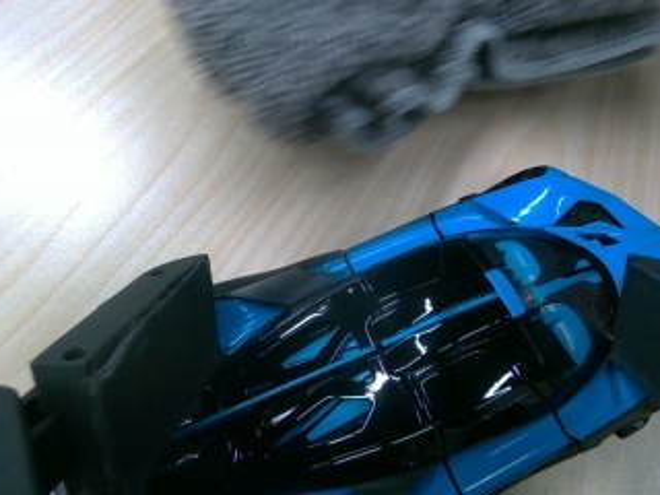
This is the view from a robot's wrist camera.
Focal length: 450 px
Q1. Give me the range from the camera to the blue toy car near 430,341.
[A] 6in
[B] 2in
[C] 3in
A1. [C] 3in

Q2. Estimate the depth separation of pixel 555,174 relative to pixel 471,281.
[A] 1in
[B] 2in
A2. [A] 1in

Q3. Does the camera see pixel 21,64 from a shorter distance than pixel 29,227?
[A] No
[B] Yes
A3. [A] No

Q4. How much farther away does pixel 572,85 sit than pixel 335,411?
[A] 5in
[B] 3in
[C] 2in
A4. [B] 3in

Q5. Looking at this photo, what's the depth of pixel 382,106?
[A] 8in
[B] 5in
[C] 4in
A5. [B] 5in

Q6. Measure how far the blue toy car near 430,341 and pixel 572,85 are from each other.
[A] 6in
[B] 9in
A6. [A] 6in

